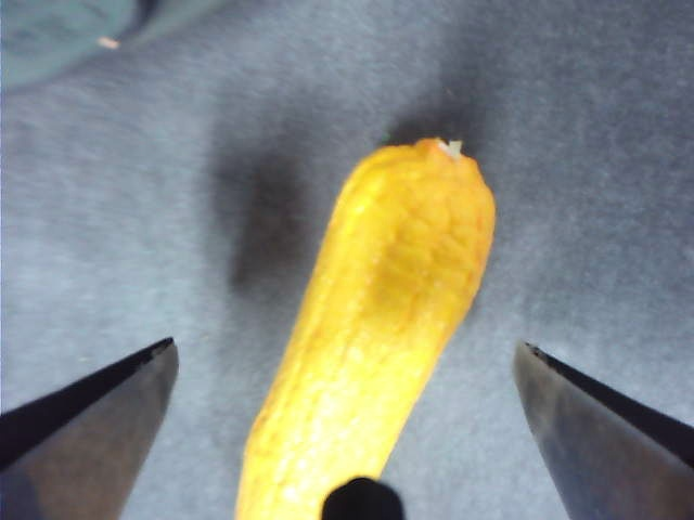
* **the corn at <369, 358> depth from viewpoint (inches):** 4
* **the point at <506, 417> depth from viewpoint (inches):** 6
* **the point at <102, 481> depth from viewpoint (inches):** 4
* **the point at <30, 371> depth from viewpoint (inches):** 6
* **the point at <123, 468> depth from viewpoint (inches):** 4
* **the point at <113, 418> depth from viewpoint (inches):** 4
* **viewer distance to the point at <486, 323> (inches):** 6
